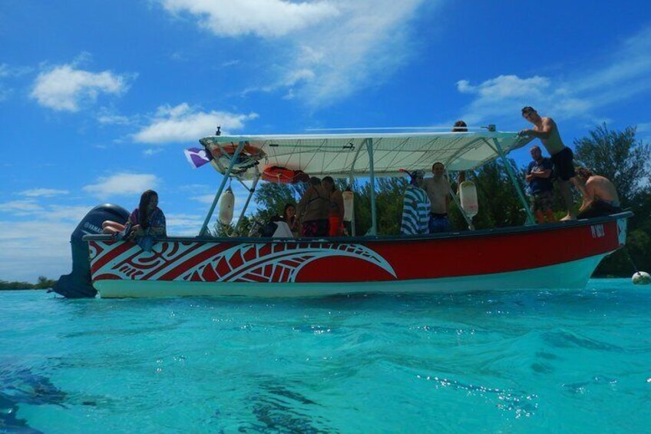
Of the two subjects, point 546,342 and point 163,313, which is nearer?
point 546,342

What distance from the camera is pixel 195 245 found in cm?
668

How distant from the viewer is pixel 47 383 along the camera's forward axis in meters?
2.57

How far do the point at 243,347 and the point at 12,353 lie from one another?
66.4 inches

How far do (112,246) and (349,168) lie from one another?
438 centimetres

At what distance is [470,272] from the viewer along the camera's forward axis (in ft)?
20.4

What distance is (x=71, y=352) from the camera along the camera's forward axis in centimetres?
335

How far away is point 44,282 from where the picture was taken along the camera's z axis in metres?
16.8

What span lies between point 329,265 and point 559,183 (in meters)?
3.40

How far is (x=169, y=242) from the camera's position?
674cm

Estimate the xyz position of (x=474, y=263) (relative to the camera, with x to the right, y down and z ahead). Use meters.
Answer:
(1.89, 0.59, 6.19)

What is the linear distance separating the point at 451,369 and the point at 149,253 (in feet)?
17.3

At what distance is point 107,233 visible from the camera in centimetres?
701

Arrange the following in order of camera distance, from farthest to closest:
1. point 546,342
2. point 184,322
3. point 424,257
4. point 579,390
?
point 424,257
point 184,322
point 546,342
point 579,390

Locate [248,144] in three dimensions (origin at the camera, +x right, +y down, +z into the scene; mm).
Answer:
(-1159, -1084, 7301)

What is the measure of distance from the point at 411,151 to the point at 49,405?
663 cm

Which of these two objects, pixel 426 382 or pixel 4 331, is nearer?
pixel 426 382

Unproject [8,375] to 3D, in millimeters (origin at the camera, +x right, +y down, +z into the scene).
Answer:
(-1801, 900, 2764)

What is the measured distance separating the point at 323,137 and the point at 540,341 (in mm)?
4244

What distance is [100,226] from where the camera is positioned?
765cm

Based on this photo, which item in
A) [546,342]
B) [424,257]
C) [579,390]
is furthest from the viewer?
[424,257]

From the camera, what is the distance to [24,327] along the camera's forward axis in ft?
16.0
